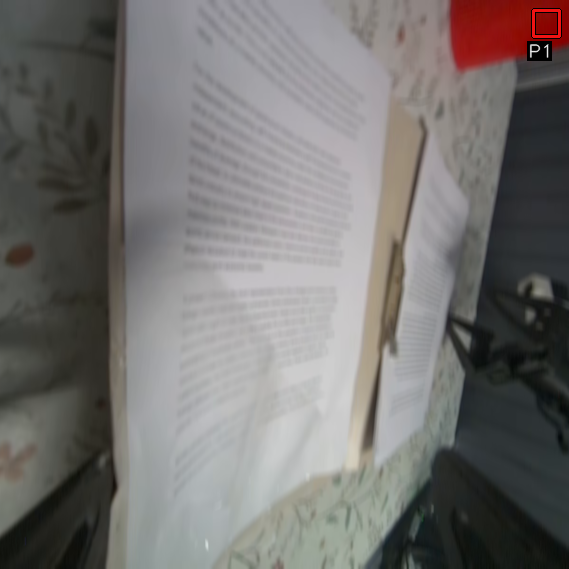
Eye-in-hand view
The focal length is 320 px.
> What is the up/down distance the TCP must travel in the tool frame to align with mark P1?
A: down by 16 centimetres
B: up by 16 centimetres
B
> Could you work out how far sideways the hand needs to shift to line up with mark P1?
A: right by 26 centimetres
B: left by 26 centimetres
A
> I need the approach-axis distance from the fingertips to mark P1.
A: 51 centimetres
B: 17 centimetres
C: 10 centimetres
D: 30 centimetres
D
